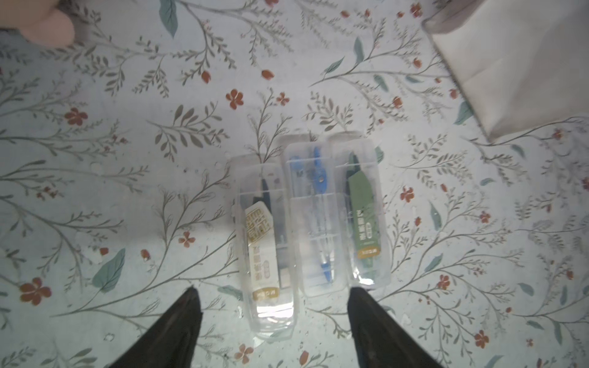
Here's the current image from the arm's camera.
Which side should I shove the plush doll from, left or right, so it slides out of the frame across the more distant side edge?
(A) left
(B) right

A

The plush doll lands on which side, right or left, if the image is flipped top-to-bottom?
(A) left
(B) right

A

